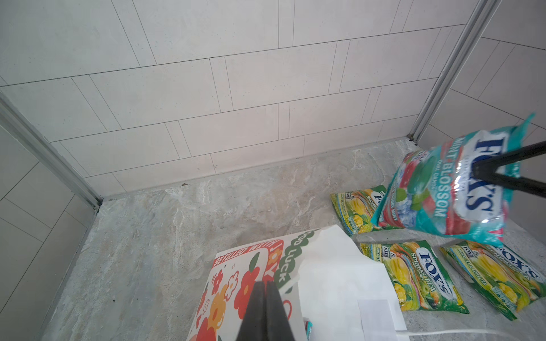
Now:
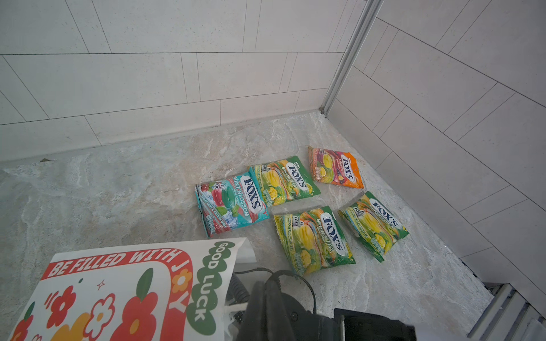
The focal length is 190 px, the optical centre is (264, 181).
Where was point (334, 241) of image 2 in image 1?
[436, 281]
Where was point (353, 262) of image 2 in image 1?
[466, 311]
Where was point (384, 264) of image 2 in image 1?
[517, 324]
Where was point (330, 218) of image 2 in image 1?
[429, 255]
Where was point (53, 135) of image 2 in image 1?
[191, 167]
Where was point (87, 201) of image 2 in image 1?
[209, 214]
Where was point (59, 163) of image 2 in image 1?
[193, 186]
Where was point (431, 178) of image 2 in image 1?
out of view
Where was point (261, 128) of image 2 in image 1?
[342, 158]
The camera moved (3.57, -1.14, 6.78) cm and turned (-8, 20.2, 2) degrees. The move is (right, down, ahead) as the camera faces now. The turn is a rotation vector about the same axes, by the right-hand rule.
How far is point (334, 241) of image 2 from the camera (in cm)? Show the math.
Same point in image 1: (436, 281)
Lens distortion: small, but non-square pixels can throw off triangulation
Depth by eye ~ 43.6 cm
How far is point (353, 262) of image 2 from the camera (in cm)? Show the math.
Same point in image 1: (466, 311)
Lens distortion: small, but non-square pixels can throw off triangulation
Depth by eye ~ 42.0 cm
